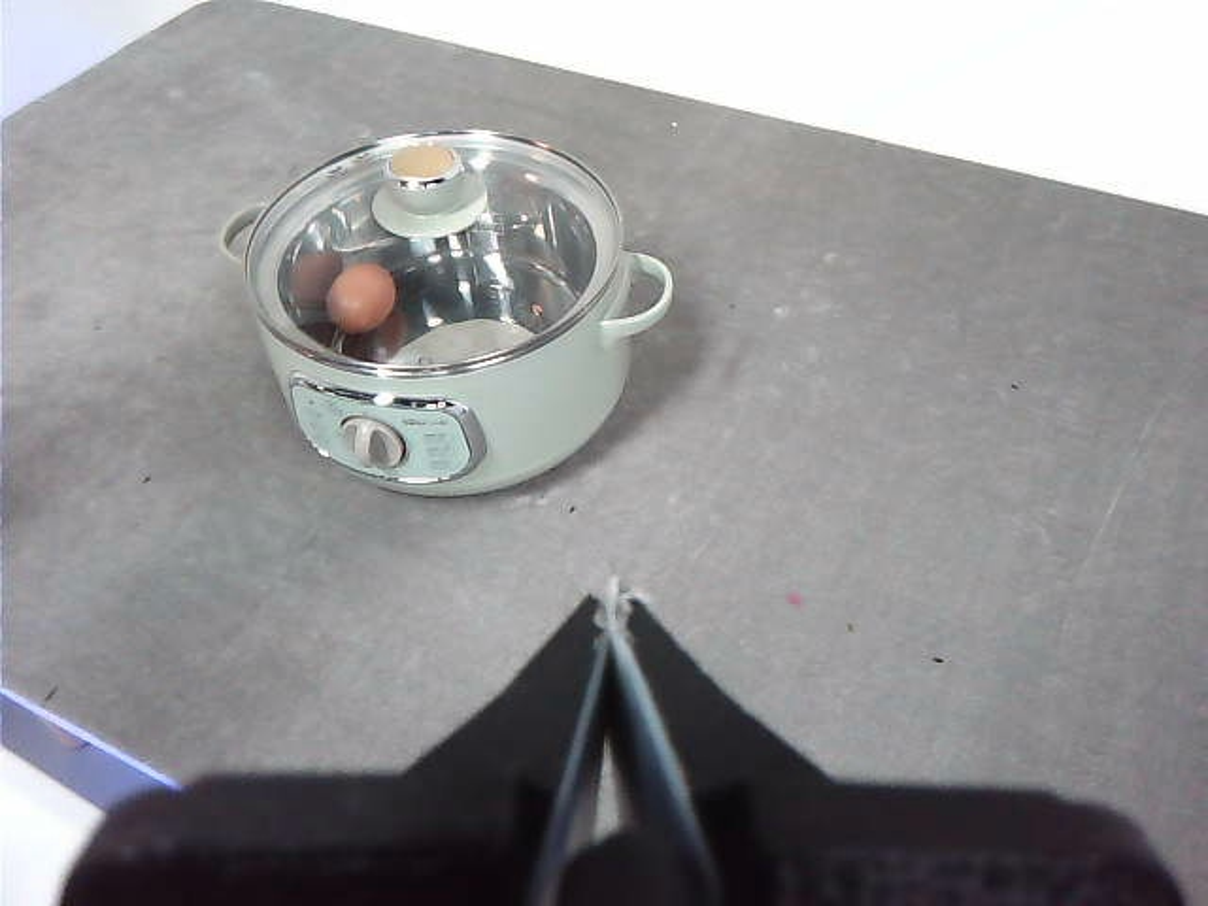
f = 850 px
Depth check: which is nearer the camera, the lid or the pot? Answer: pot
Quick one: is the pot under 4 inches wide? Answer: No.
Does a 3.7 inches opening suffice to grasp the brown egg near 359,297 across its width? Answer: Yes.
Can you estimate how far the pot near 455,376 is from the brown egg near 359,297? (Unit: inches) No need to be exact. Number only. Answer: 6
